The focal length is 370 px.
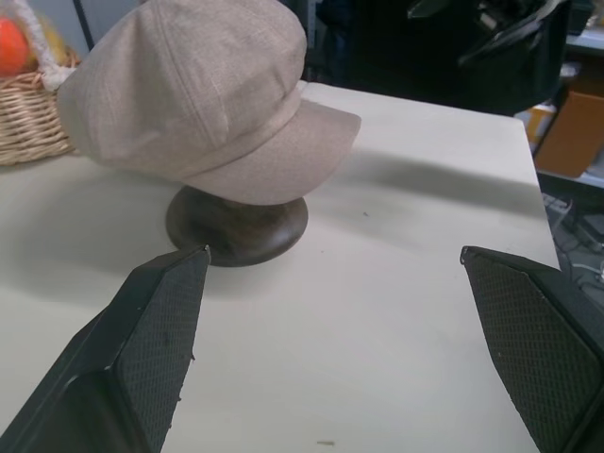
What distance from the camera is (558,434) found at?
0.213 ft

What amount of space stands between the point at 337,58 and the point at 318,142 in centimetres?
72.1

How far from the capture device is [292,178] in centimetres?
29.1

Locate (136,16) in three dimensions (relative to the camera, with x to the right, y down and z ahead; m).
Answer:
(-0.100, -0.128, 0.222)

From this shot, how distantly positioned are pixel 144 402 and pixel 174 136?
0.643 ft

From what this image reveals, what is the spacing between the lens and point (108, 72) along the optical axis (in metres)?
0.228

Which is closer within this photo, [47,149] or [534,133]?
[47,149]

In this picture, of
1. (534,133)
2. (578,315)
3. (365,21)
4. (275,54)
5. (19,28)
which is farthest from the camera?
(534,133)

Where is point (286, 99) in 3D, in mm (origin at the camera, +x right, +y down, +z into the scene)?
(-12, -95, 275)

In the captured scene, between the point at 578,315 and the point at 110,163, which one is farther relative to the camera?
the point at 110,163

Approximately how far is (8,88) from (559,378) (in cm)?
54.1

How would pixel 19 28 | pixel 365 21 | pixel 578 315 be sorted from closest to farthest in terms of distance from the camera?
pixel 578 315
pixel 19 28
pixel 365 21

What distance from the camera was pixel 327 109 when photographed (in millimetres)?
323

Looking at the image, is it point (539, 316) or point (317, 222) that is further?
point (317, 222)

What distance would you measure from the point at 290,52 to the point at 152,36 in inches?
3.47

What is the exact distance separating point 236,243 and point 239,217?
1.16 inches

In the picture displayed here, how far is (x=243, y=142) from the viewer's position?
260 mm

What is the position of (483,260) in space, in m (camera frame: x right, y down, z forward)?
(0.043, 0.008, 0.089)

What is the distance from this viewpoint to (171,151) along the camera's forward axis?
239 mm

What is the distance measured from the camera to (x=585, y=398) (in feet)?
0.200

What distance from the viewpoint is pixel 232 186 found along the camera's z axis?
281 millimetres

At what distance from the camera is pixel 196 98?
21.8cm

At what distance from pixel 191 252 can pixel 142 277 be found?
21 millimetres
